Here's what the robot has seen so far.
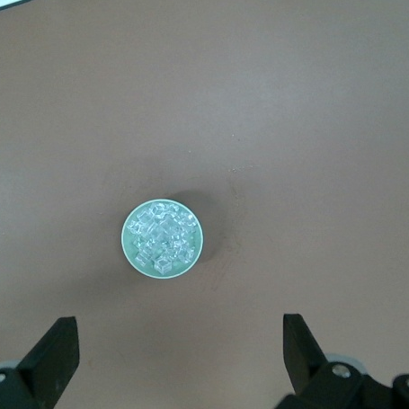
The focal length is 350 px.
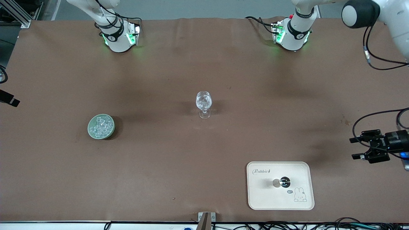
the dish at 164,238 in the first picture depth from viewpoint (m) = 0.584
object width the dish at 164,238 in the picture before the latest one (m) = 0.136
